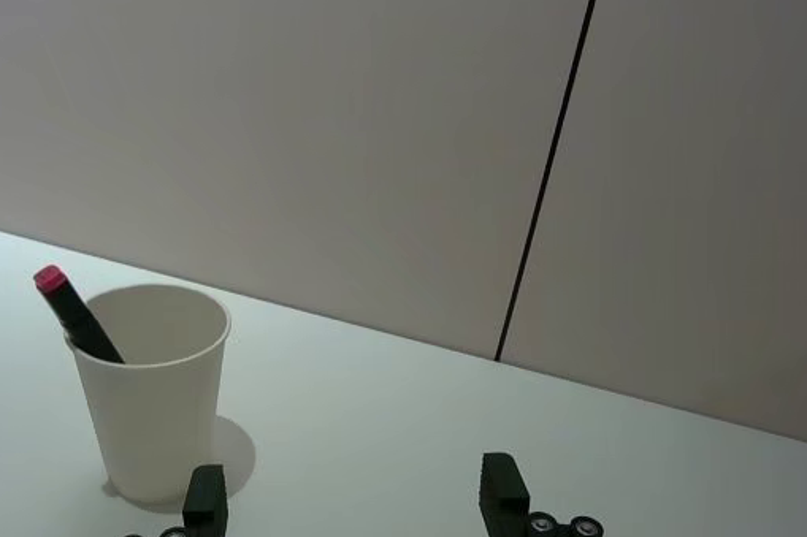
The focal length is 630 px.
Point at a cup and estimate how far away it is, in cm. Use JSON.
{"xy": [149, 406], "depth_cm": 33.0}
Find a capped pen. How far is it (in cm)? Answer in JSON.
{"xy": [72, 314], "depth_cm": 31.2}
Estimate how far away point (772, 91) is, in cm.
39.1
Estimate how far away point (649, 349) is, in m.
0.501
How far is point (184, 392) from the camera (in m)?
0.335
